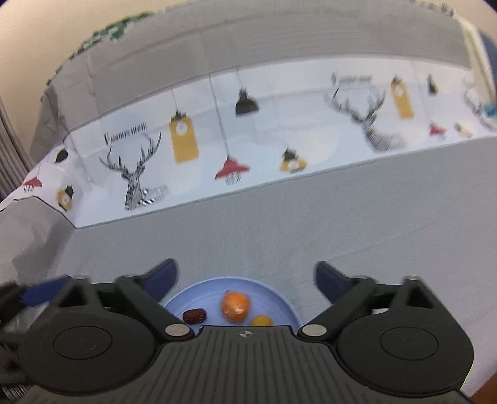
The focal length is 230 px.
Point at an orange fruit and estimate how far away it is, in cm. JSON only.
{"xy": [235, 306], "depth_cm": 25.9}
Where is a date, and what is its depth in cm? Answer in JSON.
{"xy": [194, 315], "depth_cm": 27.1}
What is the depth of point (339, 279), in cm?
10.2
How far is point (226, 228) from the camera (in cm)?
40.5
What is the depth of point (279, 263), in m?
0.33
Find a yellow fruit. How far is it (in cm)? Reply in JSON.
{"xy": [262, 320], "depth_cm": 24.7}
